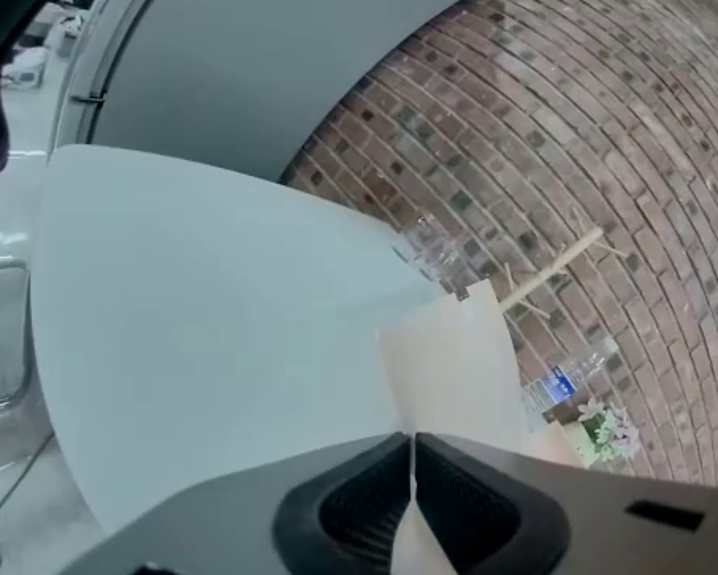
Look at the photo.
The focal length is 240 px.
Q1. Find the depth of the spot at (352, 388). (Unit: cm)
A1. About 17 centimeters from the camera.

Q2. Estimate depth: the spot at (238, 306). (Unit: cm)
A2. It's about 16 centimeters away.

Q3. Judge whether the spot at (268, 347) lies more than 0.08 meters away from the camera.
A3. Yes

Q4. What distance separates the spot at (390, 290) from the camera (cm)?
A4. About 34 centimeters from the camera.

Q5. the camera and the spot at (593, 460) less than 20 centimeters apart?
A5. No

